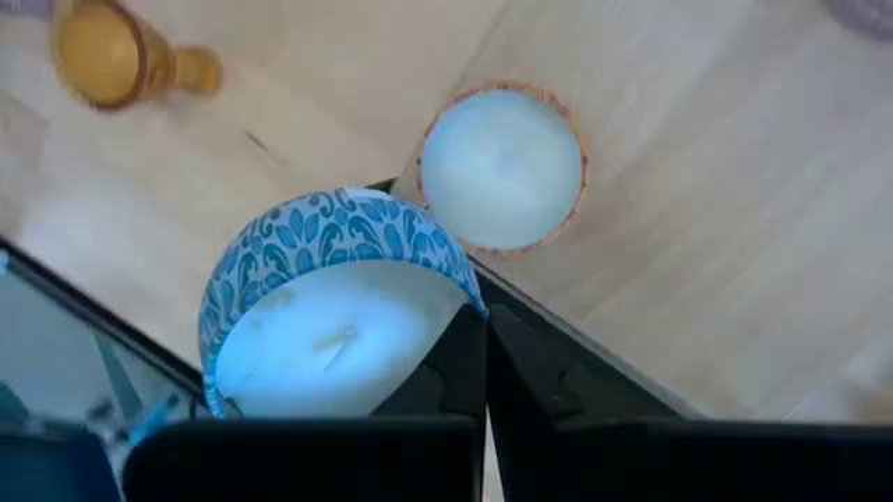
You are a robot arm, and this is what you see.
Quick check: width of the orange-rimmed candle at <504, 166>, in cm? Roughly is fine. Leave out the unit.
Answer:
6
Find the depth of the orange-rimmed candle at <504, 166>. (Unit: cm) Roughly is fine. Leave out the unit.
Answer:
16
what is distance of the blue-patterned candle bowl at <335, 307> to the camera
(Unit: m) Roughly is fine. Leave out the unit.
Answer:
0.11
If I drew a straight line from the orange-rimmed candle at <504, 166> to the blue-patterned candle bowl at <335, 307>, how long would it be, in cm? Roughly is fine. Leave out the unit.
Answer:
8
